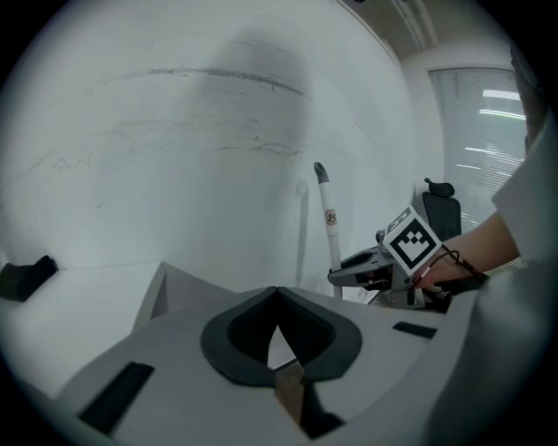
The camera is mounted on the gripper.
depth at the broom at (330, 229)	0.240 meters
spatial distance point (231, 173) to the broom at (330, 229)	0.201 meters
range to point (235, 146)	0.187 meters
